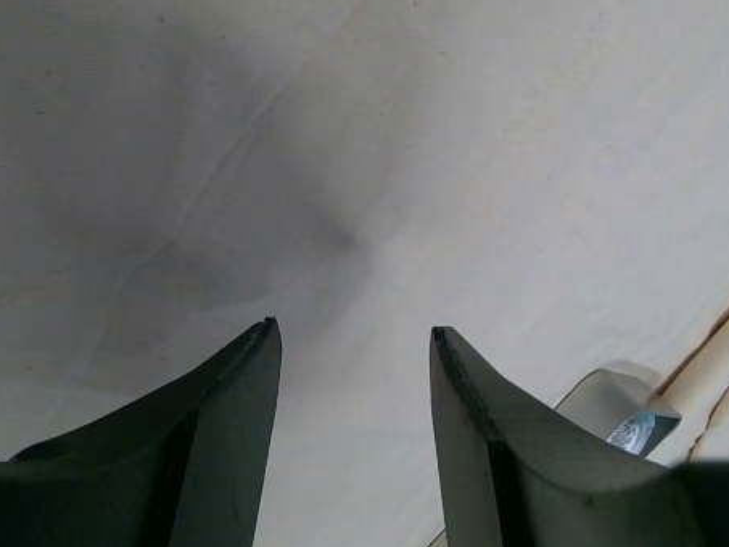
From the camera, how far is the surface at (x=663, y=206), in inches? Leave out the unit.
9.8
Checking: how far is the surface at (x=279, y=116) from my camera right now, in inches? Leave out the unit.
5.4
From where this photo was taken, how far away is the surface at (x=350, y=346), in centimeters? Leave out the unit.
20.0
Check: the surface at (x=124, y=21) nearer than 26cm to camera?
Yep.
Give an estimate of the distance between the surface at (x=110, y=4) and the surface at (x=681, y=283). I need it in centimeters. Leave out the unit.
28.8
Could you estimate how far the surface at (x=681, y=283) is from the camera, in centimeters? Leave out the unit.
30.7
